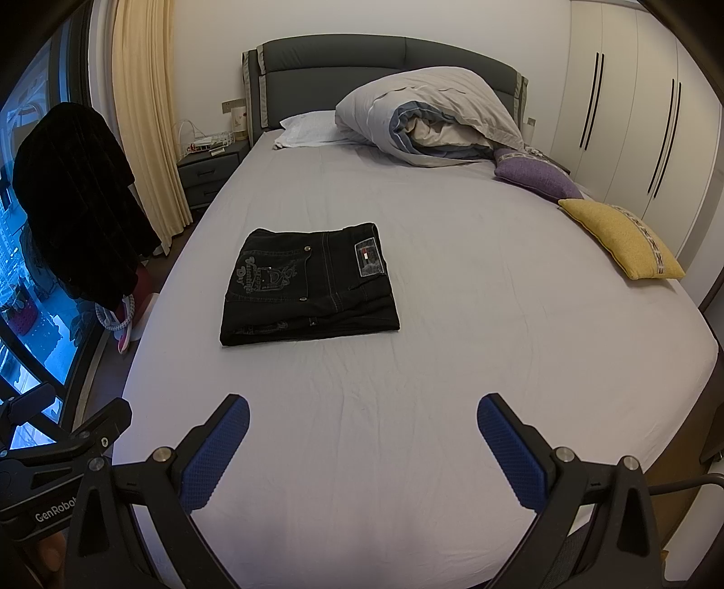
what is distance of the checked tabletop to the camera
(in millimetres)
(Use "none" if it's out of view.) none
how far is it the surface at (444,207) to the bed seen at (453,362)
(in millimetres)
(Use "none" if it's out of view.) 540
Give the pixel coordinates of the pants. (Use "none" if it's out of view.) (308,285)
